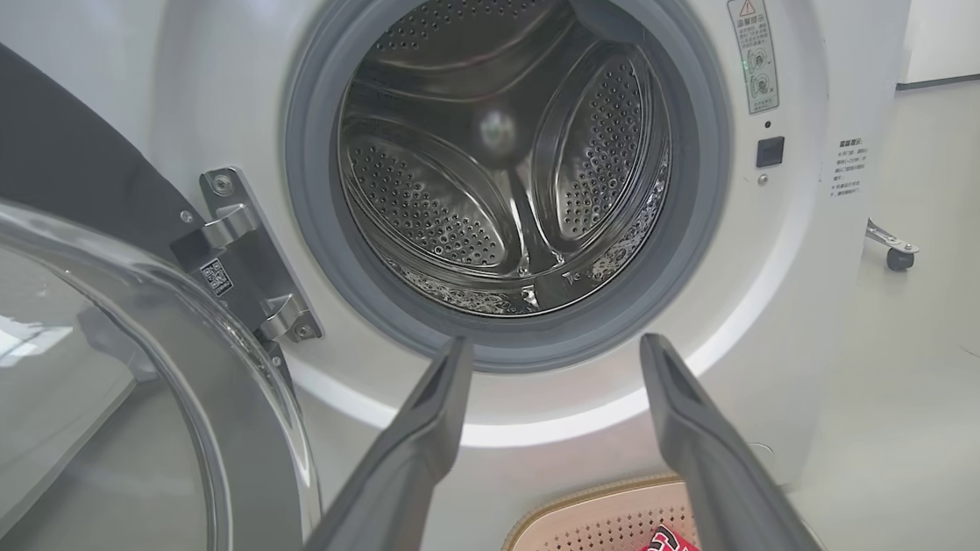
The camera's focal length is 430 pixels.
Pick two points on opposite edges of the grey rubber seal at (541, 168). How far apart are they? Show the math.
Real size ≈ 34.0 cm
Opposite edges: (285, 168), (728, 168)
Size in pixels = 728 - 285 = 443 px
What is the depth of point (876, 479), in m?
0.580
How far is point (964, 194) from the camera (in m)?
1.345
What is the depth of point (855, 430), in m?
0.656
